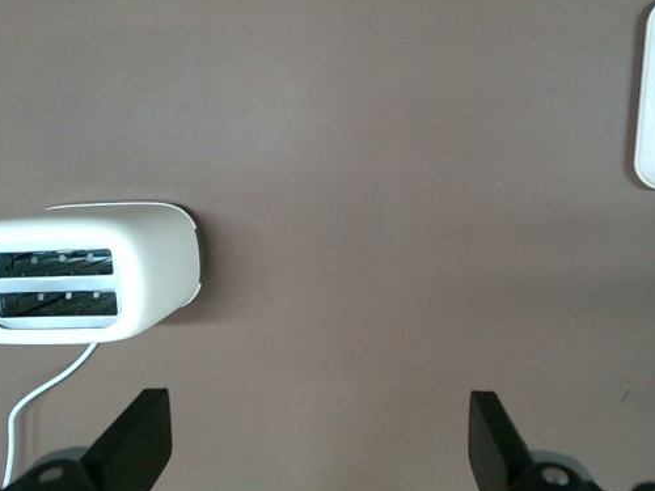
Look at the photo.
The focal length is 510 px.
How far away from the viewer does point (507,342) sit (cm)? Answer in JSON. -> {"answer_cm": 63.4}
What is the depth value of point (419,403) (cm)? Answer in JSON. -> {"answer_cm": 66.1}
How far does the camera sit from point (271,287) (cm)? Answer in JSON. -> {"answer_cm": 65.8}
Please determine whether point (263,316) is closer to the camera than point (487,43). Answer in JSON. -> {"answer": false}
What is the depth value of point (121,101) (cm)? Answer in JSON. -> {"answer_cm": 64.0}
